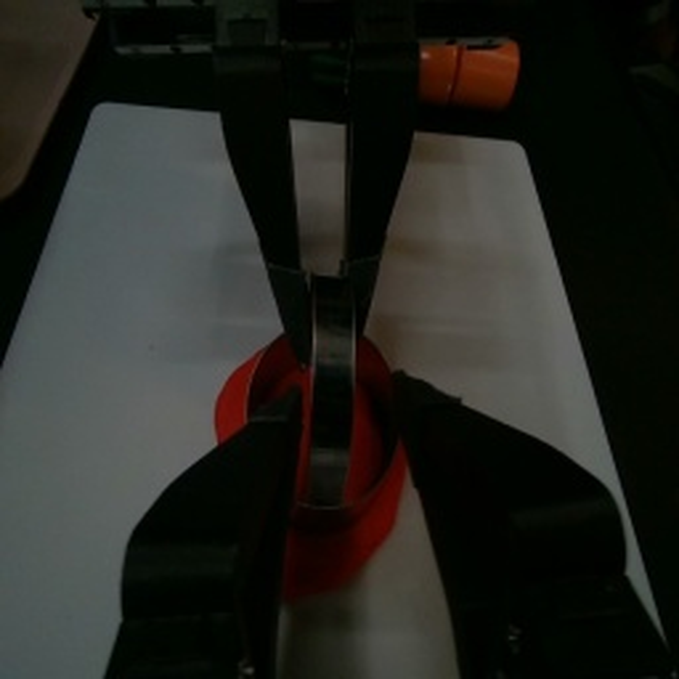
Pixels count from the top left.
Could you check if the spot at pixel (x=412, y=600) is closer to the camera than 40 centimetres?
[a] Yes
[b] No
a
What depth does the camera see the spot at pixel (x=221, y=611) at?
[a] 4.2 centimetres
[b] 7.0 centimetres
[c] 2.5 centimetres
b
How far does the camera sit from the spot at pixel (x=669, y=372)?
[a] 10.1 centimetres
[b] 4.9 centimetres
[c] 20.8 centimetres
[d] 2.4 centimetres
c
